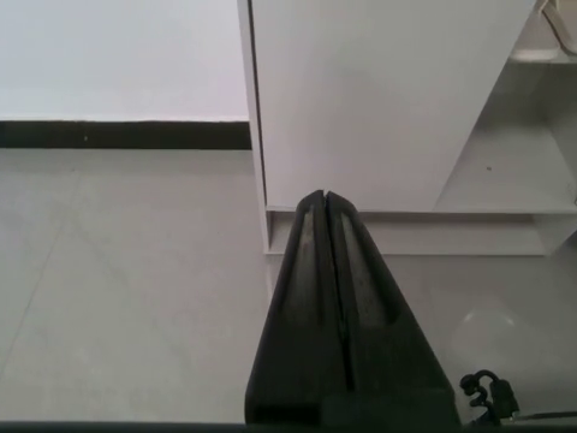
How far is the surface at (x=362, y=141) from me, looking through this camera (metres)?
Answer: 0.502m
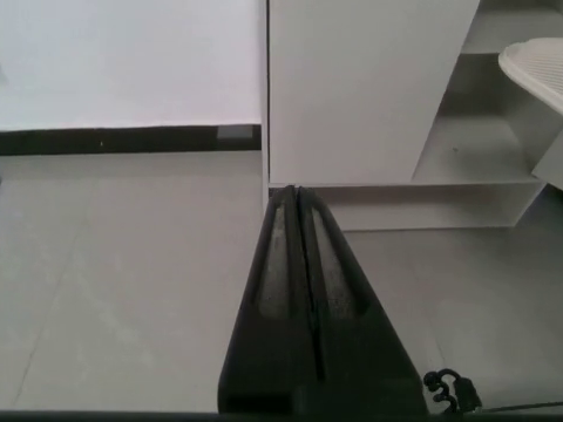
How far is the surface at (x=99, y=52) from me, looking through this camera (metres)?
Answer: 0.786m
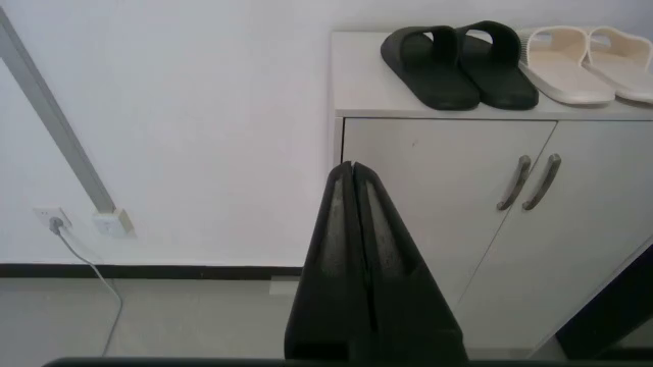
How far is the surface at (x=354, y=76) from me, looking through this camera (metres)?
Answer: 0.452m
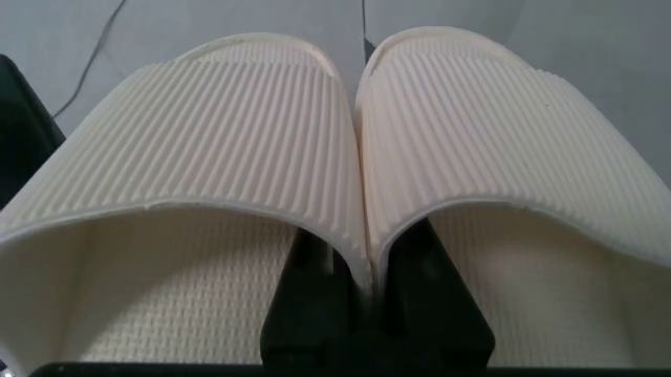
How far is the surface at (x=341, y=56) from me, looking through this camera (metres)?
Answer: 0.783m
